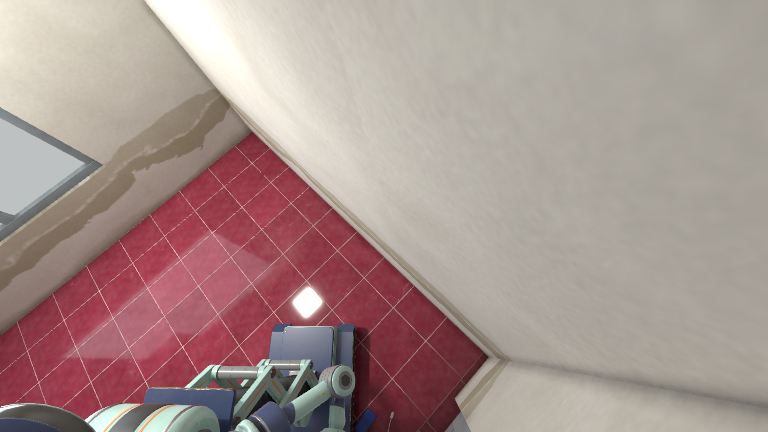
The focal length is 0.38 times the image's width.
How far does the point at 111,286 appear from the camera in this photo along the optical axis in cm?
235.4

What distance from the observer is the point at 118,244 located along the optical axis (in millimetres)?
2495

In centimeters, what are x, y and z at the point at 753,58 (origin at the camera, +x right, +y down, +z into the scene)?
(17.9, -7.6, 14.9)

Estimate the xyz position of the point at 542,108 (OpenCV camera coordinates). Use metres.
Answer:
(0.135, -0.091, 0.261)

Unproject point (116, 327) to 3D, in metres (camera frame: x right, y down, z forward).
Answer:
(-1.935, 0.806, 2.219)

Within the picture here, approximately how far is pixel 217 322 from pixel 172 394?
1.35m

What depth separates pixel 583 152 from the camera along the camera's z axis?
26.3 centimetres

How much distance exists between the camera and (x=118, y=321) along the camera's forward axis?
2.23 meters

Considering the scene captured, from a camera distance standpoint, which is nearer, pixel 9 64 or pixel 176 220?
pixel 9 64

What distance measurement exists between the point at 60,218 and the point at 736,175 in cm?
310.9

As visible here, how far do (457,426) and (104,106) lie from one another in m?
2.75

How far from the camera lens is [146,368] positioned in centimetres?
207.5

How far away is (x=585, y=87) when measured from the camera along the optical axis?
0.22 metres

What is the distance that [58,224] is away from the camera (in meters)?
2.12

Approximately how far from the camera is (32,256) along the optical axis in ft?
7.01

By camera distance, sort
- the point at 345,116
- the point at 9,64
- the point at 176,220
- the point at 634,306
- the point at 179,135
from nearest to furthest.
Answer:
1. the point at 634,306
2. the point at 345,116
3. the point at 9,64
4. the point at 179,135
5. the point at 176,220

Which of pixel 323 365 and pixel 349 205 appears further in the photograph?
pixel 323 365

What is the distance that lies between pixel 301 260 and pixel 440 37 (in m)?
2.10

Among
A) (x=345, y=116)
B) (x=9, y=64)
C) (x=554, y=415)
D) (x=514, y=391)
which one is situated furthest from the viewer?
(x=9, y=64)

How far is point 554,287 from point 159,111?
259.8cm

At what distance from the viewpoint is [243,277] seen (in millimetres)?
2237

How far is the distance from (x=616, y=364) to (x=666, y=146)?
0.49 metres
